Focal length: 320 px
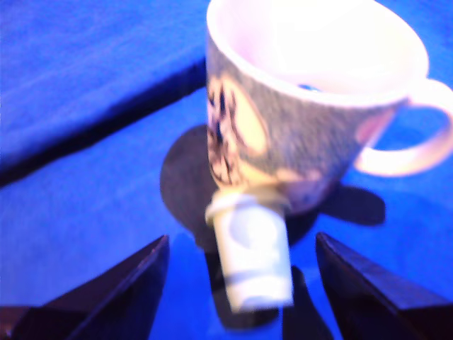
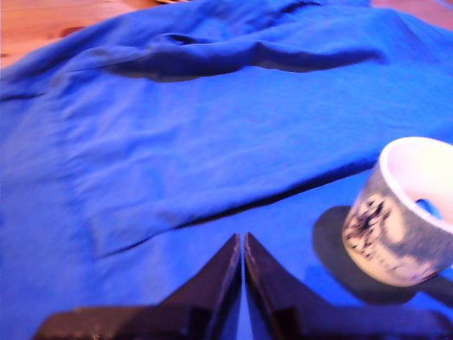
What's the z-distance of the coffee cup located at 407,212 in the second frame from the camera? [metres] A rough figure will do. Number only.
0.19
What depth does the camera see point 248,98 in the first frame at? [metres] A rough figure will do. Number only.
0.11
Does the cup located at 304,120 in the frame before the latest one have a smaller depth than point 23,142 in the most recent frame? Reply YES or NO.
YES
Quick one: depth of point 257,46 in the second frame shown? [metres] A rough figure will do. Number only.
0.39
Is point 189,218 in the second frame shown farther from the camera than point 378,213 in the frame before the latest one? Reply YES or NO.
YES
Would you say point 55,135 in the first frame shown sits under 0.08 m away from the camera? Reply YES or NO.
NO
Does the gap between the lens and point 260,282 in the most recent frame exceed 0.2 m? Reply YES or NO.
NO
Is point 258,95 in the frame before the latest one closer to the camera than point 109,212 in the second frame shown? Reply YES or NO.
YES
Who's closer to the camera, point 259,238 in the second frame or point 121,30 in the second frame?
point 259,238 in the second frame
